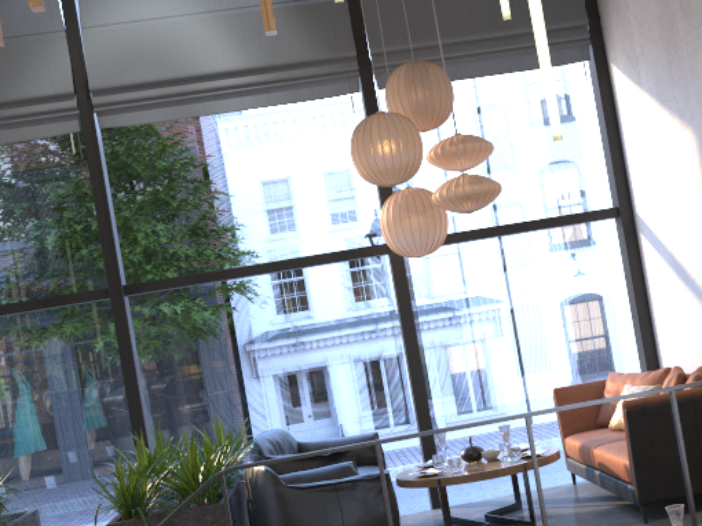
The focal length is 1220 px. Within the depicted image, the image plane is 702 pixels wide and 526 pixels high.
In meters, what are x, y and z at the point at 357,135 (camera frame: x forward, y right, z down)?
(7.82, 0.05, -0.81)

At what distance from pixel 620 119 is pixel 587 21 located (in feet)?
2.62

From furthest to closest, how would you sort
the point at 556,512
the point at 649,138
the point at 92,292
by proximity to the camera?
the point at 92,292 → the point at 649,138 → the point at 556,512

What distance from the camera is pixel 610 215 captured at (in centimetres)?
935

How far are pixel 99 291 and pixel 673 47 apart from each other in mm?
4462

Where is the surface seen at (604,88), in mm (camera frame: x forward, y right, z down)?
(9364, 1968, -1354)

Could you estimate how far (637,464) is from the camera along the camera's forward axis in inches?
275

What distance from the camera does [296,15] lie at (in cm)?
934

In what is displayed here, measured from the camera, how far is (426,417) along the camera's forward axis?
916cm

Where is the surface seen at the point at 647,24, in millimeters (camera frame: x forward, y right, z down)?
(8231, 2025, -1636)

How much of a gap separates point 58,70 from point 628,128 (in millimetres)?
4221

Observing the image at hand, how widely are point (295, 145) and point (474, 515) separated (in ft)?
61.3

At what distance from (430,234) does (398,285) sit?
1.12 m

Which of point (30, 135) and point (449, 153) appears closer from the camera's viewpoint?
point (449, 153)

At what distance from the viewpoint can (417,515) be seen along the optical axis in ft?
29.4

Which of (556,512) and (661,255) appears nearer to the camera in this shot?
(556,512)

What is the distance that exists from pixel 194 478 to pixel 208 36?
3528 mm

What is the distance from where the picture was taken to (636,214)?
9.22 m

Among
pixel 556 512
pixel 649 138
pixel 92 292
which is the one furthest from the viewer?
pixel 92 292

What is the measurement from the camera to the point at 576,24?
9.34 meters

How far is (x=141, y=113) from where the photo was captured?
9.29 meters

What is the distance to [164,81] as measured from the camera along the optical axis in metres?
9.24

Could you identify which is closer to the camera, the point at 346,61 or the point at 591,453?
the point at 591,453
